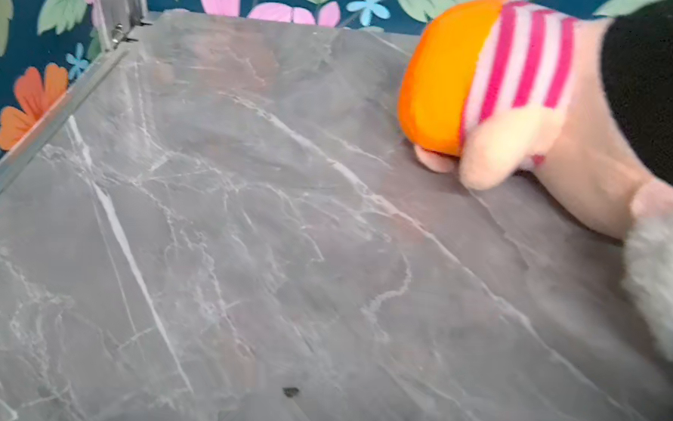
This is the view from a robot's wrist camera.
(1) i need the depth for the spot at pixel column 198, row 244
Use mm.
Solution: 240 millimeters
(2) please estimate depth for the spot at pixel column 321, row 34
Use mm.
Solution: 411 millimeters
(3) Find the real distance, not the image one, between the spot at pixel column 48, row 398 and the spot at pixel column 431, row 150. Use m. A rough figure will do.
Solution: 0.22 meters
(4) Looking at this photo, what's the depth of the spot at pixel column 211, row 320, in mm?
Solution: 211 millimeters
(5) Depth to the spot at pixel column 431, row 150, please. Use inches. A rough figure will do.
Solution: 11 inches
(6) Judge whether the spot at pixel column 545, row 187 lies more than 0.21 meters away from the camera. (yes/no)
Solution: yes
